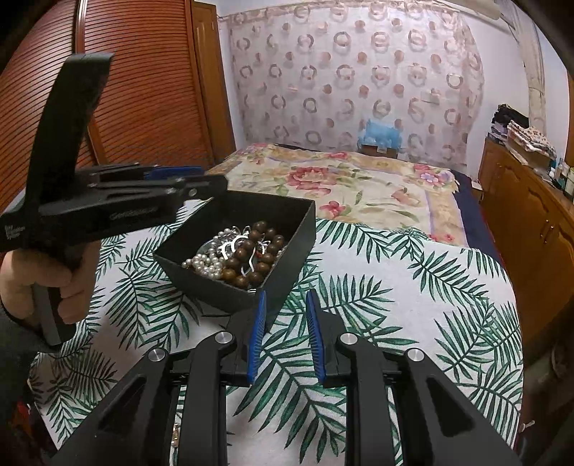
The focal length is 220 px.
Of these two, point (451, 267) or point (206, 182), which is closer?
point (206, 182)

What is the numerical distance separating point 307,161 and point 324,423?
1276 mm

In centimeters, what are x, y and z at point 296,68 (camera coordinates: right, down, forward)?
(9.5, -154.4, 151.6)

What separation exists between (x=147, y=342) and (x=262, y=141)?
7.503ft

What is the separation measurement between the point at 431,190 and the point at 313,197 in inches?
23.70

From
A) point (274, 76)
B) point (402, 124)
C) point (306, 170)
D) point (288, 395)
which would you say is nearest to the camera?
point (288, 395)

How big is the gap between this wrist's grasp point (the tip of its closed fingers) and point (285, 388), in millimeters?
79

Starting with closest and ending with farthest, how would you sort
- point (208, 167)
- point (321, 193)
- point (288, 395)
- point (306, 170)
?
point (288, 395), point (321, 193), point (306, 170), point (208, 167)

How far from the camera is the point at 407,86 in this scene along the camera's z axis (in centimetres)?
126.3

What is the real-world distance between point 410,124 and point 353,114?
0.51 metres

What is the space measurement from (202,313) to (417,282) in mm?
226

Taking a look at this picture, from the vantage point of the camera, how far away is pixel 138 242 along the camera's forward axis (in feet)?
1.01

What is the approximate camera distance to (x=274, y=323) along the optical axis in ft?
0.63

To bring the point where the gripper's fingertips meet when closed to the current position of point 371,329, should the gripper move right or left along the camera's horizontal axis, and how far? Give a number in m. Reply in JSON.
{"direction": "right", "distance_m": 0.074}

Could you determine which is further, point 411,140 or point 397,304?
point 411,140

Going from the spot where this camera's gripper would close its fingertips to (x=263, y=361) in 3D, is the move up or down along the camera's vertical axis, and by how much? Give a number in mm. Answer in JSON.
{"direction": "down", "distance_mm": 63}

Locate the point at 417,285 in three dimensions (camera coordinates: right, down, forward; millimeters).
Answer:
(138, 46, 199)

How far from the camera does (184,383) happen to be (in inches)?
2.31

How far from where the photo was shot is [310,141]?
1954 millimetres

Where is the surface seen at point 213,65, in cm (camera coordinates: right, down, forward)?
(-69.3, -170.8, 153.8)

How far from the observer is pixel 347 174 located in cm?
104.9

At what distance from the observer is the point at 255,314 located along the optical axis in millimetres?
98

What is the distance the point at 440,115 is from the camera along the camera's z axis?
125.5cm

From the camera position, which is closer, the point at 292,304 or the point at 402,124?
the point at 292,304

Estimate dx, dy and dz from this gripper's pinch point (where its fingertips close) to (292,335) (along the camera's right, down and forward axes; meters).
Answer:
(0.004, 0.045, 0.051)

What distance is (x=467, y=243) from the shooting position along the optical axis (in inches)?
23.78
